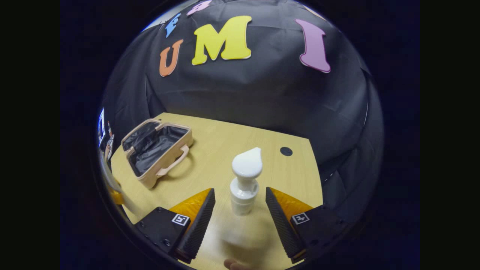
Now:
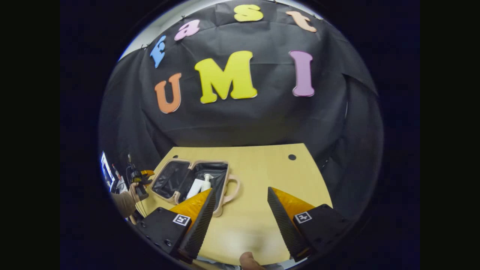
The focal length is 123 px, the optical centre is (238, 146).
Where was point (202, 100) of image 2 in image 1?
[193, 62]
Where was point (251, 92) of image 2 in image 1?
[244, 53]
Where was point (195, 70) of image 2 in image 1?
[194, 35]
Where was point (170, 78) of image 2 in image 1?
[174, 44]
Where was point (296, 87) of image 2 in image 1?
[304, 54]
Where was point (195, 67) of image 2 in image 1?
[195, 32]
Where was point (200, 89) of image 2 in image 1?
[194, 51]
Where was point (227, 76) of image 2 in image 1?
[220, 37]
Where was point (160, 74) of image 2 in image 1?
[168, 42]
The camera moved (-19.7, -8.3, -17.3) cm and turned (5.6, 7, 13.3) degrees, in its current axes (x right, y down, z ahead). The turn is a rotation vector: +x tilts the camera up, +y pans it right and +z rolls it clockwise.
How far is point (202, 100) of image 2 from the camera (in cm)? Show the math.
In image 1: (193, 62)
Lens distortion: too large to triangulate
Depth by eye ≈ 66.9 cm
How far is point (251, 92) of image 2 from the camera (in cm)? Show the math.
In image 1: (244, 53)
Lens distortion: too large to triangulate
Depth by eye ≈ 61.9 cm
